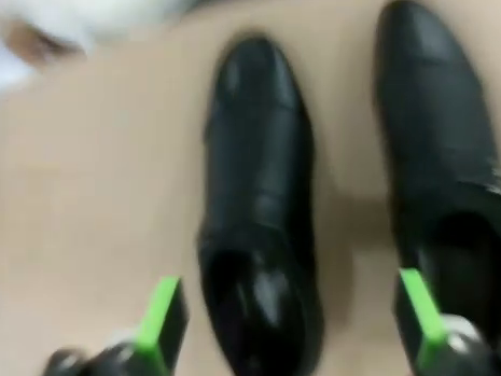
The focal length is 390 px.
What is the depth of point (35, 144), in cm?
37.5
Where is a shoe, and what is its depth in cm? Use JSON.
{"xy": [256, 259], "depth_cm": 21.9}
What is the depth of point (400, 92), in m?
0.248
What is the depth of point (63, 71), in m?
0.369
